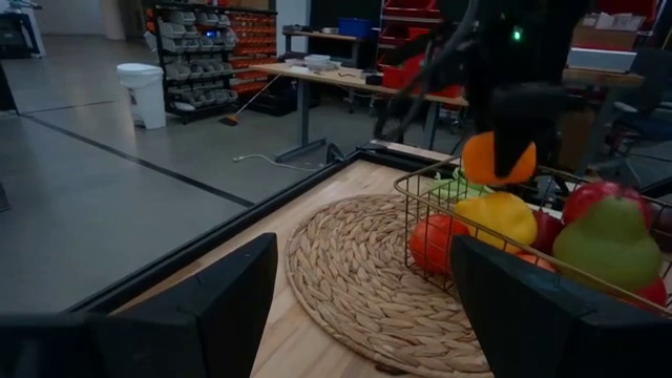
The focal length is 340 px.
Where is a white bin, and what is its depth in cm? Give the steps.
Location: (141, 77)
Edge pixels: (139, 64), (142, 125)
Apparent size = sqrt((142 - 139)**2 + (125 - 64)**2) = 61 px
Physical size ~ 60.9 cm
Distance from the camera = focal length * physical size / apparent size = 340 * 60.9 / 61 = 339.4 cm
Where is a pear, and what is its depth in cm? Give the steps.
Location: (605, 243)
Edge pixels: (597, 277), (632, 201)
Apparent size = sqrt((632 - 597)**2 + (277 - 201)**2) = 84 px
Physical size ~ 7.4 cm
Distance from the camera = focal length * physical size / apparent size = 340 * 7.4 / 84 = 30.0 cm
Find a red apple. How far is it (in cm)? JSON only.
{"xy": [549, 225], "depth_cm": 41.9}
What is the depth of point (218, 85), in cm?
428.5
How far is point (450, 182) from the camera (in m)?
0.698
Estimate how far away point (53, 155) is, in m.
2.844
